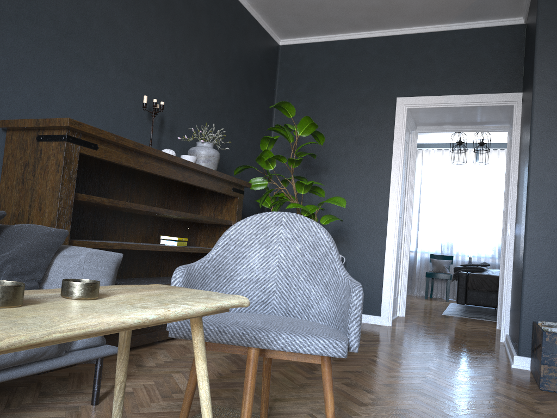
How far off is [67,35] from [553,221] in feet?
10.8

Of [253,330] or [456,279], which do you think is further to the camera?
[456,279]

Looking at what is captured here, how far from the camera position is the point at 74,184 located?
7.56ft

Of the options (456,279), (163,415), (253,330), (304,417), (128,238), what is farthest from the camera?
(456,279)

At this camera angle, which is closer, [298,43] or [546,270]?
[546,270]

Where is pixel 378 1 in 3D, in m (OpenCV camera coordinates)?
(0.92, -1.98, 4.44)

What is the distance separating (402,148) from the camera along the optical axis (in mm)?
4814

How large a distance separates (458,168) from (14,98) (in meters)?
8.01

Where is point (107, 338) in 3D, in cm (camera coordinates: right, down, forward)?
(-93, 67, 263)

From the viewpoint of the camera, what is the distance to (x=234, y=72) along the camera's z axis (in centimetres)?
455

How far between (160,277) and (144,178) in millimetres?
754

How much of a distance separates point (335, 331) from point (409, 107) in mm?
3746

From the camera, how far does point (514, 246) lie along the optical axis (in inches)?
168

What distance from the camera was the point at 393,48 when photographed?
497cm

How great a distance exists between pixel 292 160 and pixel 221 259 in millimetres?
2326

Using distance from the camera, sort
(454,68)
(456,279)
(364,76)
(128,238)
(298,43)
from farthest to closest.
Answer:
(456,279) > (298,43) > (364,76) > (454,68) > (128,238)

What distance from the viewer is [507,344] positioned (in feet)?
12.9

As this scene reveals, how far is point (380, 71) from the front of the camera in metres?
5.00

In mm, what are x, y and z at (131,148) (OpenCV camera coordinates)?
(-794, -370, 2613)

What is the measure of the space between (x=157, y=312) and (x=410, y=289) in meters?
8.83

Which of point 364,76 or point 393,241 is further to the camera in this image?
point 364,76

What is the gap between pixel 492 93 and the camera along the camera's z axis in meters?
4.56

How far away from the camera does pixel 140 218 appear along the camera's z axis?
3.34 meters
